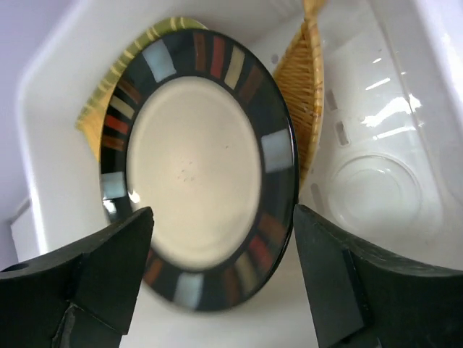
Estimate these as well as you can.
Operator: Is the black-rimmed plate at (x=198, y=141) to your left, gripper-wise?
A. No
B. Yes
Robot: B
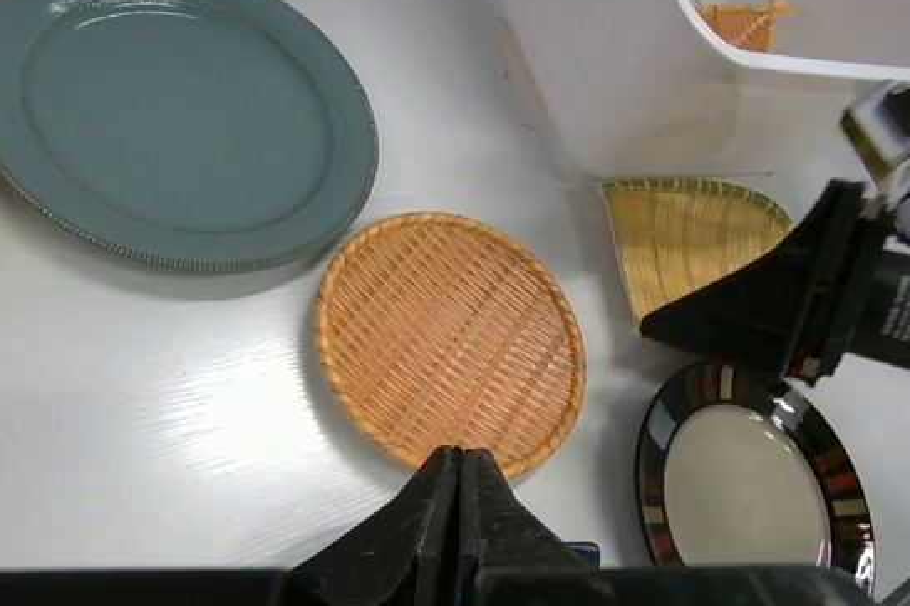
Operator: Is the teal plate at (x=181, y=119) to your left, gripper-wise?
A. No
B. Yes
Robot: B
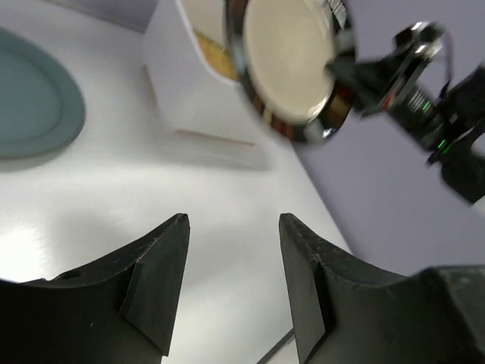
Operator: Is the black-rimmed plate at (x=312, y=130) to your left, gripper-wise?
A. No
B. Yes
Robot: A
